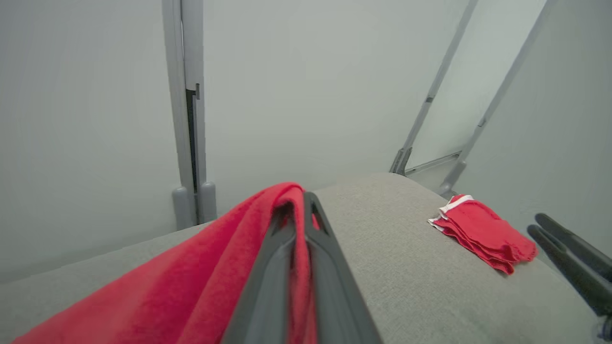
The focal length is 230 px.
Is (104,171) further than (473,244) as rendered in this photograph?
Yes

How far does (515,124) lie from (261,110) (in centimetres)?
101.7

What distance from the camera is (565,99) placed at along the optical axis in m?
0.753

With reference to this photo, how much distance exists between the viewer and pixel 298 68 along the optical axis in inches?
24.81

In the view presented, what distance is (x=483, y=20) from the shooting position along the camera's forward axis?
3.329ft

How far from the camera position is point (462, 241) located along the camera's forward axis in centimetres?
43.0

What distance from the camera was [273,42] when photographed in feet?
1.820

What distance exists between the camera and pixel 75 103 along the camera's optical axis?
40.3cm

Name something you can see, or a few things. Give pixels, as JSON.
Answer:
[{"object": "red garment", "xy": [191, 276]}]

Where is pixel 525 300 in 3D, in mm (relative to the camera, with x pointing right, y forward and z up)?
(348, 352, -187)

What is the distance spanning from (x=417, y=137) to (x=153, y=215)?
4.122ft

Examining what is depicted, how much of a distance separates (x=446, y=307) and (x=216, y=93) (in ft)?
1.940

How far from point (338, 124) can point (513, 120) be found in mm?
734

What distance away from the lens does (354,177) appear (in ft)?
3.675

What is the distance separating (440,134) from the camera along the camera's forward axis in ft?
4.718

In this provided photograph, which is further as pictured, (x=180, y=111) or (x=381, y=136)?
(x=381, y=136)

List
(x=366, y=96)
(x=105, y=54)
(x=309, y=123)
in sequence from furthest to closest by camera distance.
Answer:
(x=366, y=96), (x=309, y=123), (x=105, y=54)

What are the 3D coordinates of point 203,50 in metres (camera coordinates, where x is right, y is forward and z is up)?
(-0.209, 0.482, 0.272)
